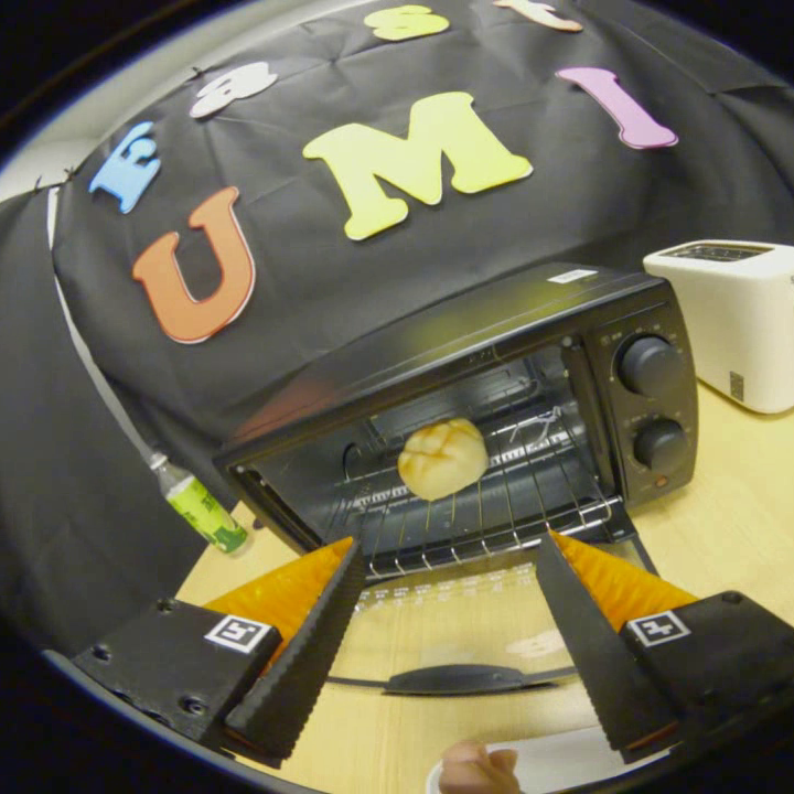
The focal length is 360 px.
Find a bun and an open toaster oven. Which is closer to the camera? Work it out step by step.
Bun: at (442, 457), depth ~ 25.3 cm
Open toaster oven: at (495, 419), depth ~ 41.0 cm
Compare the depths: 25.3 < 41.0
Closer: bun
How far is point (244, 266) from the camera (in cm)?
54.3
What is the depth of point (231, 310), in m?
0.566
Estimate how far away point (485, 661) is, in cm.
18.7
